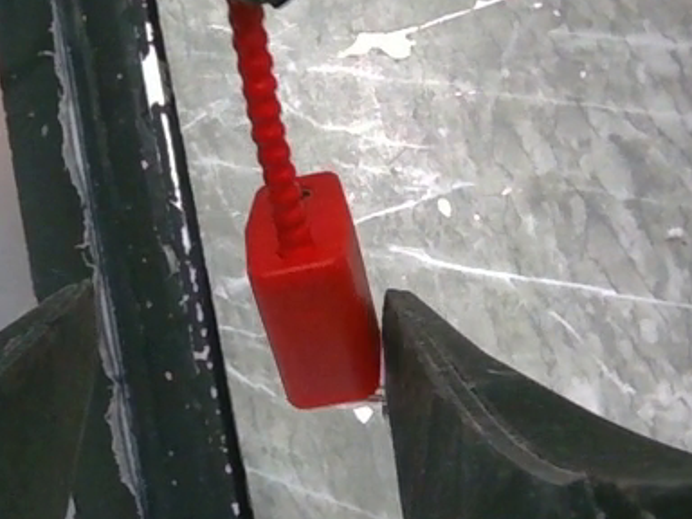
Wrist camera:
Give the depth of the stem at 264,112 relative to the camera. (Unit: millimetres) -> 115
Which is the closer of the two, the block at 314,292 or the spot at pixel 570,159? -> block at 314,292
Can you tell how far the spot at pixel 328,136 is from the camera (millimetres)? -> 385
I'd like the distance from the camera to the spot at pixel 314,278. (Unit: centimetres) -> 12.8
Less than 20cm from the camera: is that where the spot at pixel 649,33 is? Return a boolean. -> false
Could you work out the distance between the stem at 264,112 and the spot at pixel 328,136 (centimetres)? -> 27.3
